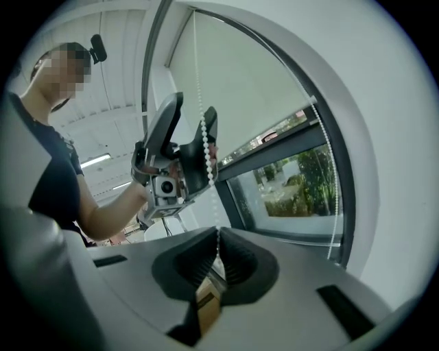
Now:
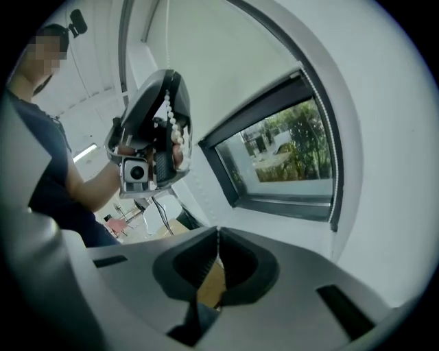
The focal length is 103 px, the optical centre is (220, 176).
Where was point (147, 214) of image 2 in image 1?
[148, 233]
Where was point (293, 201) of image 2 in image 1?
[302, 239]
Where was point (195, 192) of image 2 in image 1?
[202, 223]
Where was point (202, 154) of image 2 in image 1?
[213, 185]
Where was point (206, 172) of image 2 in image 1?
[215, 203]
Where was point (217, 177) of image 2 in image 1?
[226, 209]
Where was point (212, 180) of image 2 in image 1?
[221, 212]
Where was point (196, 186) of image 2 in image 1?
[204, 217]
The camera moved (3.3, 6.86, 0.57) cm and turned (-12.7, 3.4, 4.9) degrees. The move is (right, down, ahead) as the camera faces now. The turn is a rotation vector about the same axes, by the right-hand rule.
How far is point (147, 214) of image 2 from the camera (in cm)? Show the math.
In image 1: (148, 233)
Lens distortion: too large to triangulate
Estimated depth ≈ 155.1 cm
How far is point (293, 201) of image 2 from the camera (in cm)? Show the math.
In image 1: (302, 239)
Lens distortion: too large to triangulate
Estimated depth ≈ 58.0 cm
